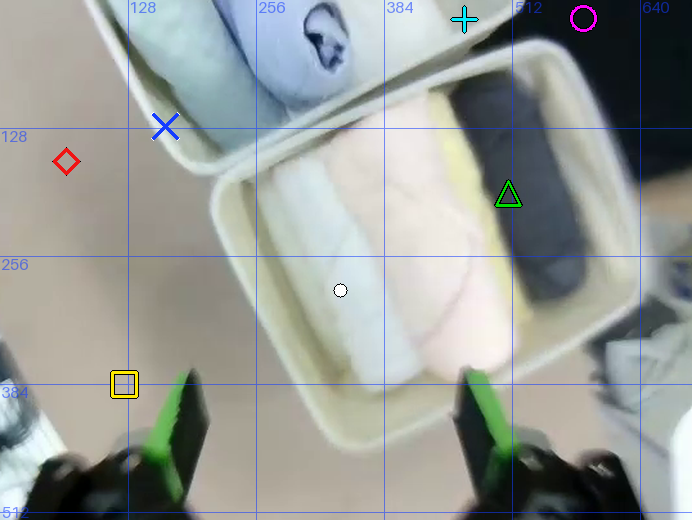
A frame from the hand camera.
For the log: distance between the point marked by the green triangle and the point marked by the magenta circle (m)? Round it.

~0.22 m

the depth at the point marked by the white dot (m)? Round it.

~0.36 m

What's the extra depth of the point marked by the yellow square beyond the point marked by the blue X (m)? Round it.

~0.17 m

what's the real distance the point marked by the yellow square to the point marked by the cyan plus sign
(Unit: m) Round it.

~0.49 m

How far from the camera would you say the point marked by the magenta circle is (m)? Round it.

~0.39 m

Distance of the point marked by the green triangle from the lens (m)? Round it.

~0.38 m

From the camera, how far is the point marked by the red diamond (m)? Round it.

~0.40 m

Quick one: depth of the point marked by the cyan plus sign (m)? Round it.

~0.38 m

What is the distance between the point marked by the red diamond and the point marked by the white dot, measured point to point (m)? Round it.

~0.30 m

